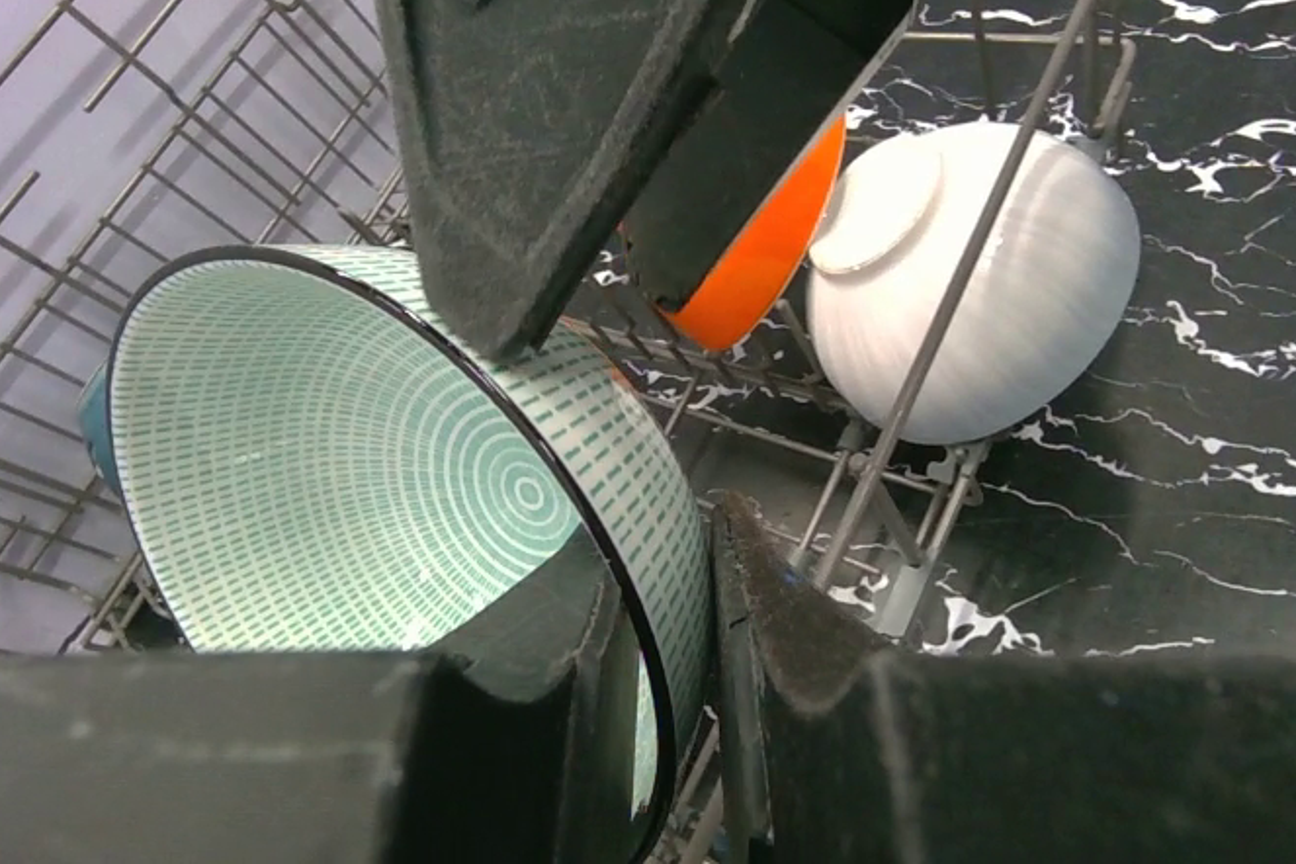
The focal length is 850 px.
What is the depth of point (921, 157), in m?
0.273
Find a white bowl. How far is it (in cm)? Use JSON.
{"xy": [1054, 278], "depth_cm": 25.5}
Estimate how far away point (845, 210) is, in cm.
28.9
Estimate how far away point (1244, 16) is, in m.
0.432
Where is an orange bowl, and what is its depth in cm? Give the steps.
Position in the image: (749, 278)
Endpoints: (690, 339), (837, 174)
Size in the image = √((837 - 690)² + (339 - 174)²) = 221 px
Real size ≈ 8.4 cm
Distance = focal length × real size / size in the image = 850 × 8.4 / 221 = 32.3 cm
